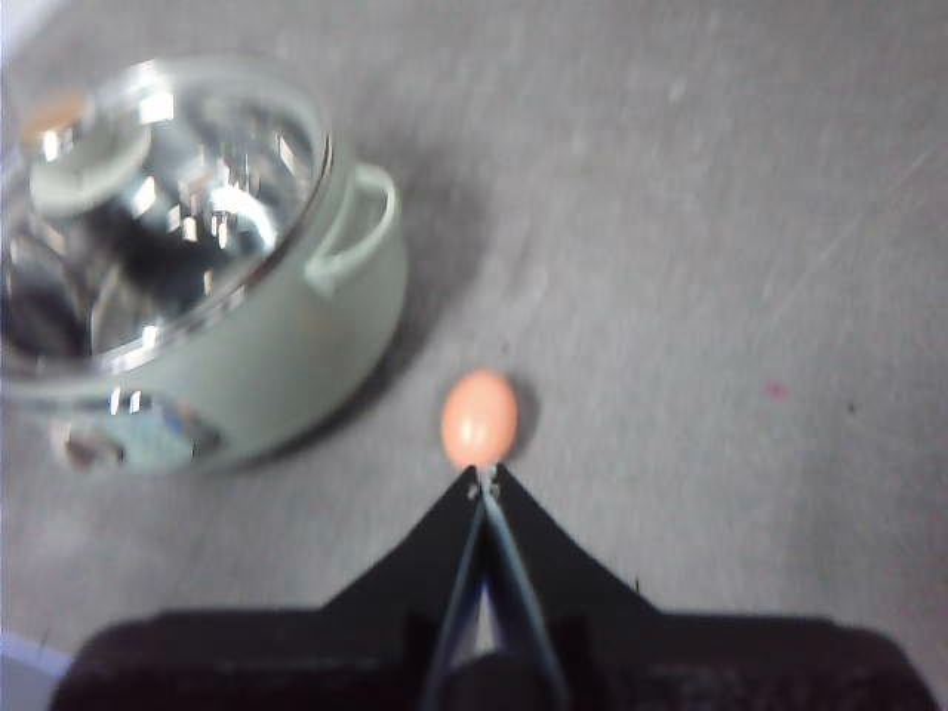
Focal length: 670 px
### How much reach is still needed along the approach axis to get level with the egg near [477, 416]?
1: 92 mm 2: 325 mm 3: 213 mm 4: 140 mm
3: 213 mm

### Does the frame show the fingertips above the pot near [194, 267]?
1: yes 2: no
2: no

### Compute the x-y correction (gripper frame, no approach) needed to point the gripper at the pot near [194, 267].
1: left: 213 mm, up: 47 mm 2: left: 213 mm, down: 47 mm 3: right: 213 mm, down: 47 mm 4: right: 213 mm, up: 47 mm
2: left: 213 mm, down: 47 mm

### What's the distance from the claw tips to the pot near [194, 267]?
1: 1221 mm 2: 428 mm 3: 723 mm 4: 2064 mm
2: 428 mm

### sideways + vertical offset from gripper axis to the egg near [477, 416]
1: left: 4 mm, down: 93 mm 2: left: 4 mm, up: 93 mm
1: left: 4 mm, down: 93 mm

